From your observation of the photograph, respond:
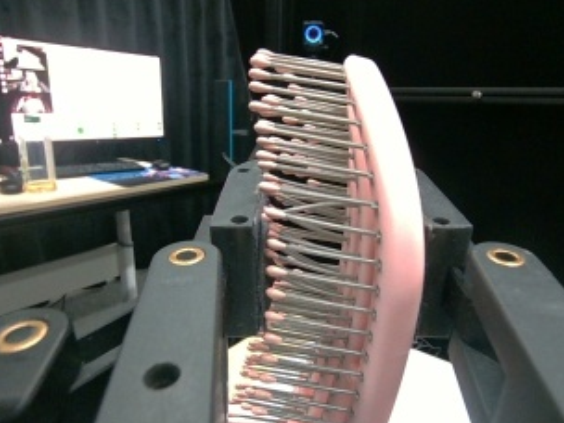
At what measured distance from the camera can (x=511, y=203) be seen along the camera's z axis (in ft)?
3.42

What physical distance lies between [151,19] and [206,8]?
364 mm

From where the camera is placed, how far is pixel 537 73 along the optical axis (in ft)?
3.13

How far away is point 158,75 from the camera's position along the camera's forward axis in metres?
1.70

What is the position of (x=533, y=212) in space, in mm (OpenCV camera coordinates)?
(650, 2, 1013)

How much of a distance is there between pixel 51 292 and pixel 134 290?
317 millimetres

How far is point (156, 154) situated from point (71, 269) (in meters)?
0.79

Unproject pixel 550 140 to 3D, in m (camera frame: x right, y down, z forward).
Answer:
(0.657, -0.175, 0.957)

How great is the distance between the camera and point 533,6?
930 mm

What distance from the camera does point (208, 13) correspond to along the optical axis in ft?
7.44

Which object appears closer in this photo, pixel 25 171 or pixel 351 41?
pixel 25 171

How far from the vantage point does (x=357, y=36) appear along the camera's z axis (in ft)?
4.11

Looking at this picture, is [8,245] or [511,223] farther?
[8,245]

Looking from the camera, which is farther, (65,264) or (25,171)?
(65,264)

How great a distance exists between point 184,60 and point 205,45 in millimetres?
159

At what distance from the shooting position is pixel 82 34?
6.028 ft

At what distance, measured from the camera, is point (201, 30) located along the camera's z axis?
2242 millimetres

